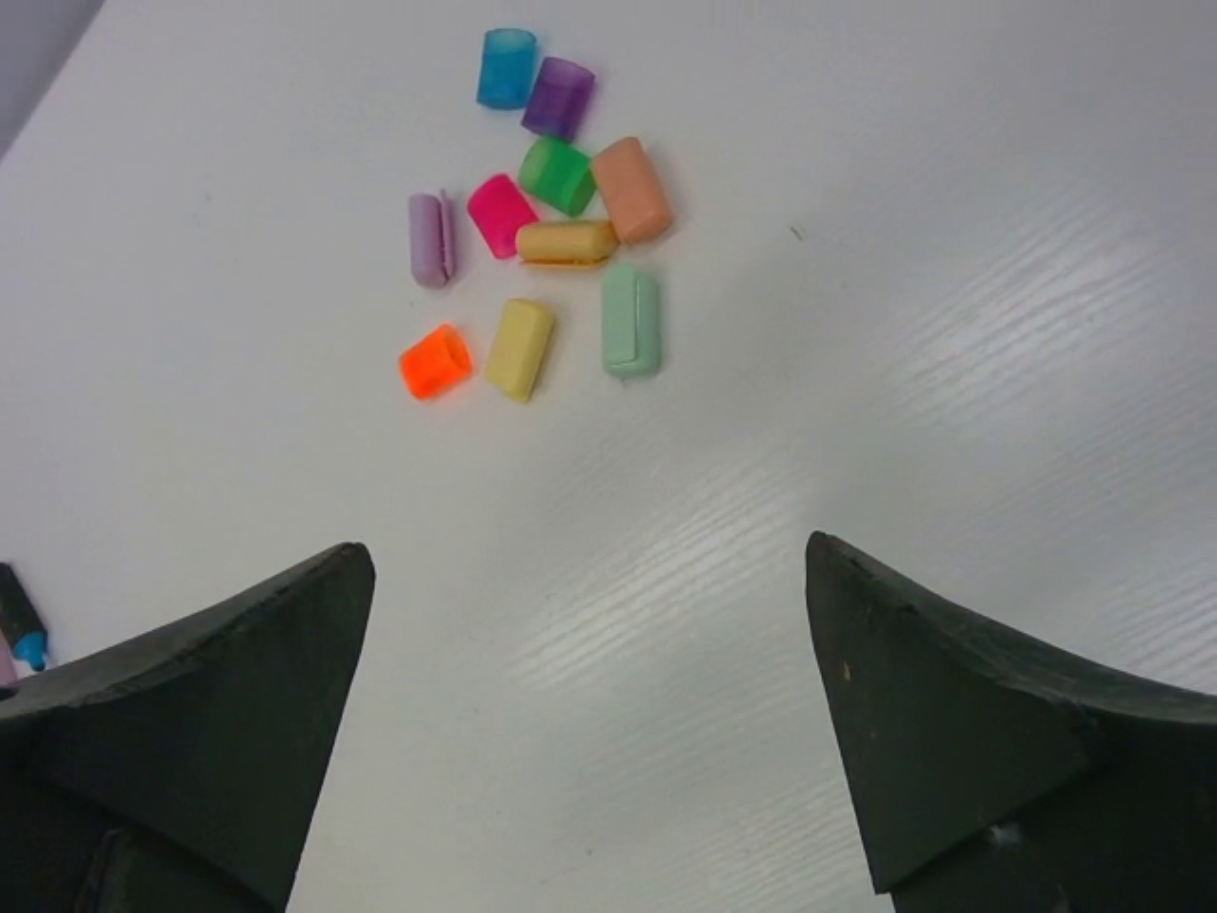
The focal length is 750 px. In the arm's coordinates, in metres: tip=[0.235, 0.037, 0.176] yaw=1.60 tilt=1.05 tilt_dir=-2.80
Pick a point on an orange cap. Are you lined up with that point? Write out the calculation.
Orange cap: at (438, 362)
Going straight down, the gripper lands at: (793, 545)
Gap right in the picture ≈ -0.158 m
Gap up in the picture ≈ 0.085 m
Picture right, in the arm's axes = (cos(yaw), sin(yaw)) = (cos(1.60), sin(1.60)) = (-0.029, 1.000)
Picture up, in the arm's axes = (-sin(yaw), cos(yaw)) = (-1.000, -0.029)
Move = gap right * picture right + gap up * picture up = -0.158 * (-0.029, 1.000) + 0.085 * (-1.000, -0.029) = (-0.080, -0.160) m
Target = tip + move = (0.235, 0.037) + (-0.080, -0.160) = (0.155, -0.123) m
Length of the move = sqrt((-0.080)^2 + (-0.160)^2) = 0.179 m
Lined up (within 0.02 m)? 0.179 >= 0.02, so no
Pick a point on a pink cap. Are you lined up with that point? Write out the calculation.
Pink cap: at (501, 210)
Going straight down, the gripper lands at: (793, 545)
Gap right in the picture ≈ -0.121 m
Gap up in the picture ≈ 0.150 m
Picture right, in the arm's axes = (cos(yaw), sin(yaw)) = (cos(1.60), sin(1.60)) = (-0.029, 1.000)
Picture up, in the arm's axes = (-sin(yaw), cos(yaw)) = (-1.000, -0.029)
Move = gap right * picture right + gap up * picture up = -0.121 * (-0.029, 1.000) + 0.150 * (-1.000, -0.029) = (-0.146, -0.125) m
Target = tip + move = (0.235, 0.037) + (-0.146, -0.125) = (0.089, -0.088) m
Length of the move = sqrt((-0.146)^2 + (-0.125)^2) = 0.192 m
Lined up (within 0.02 m)? 0.192 >= 0.02, so no
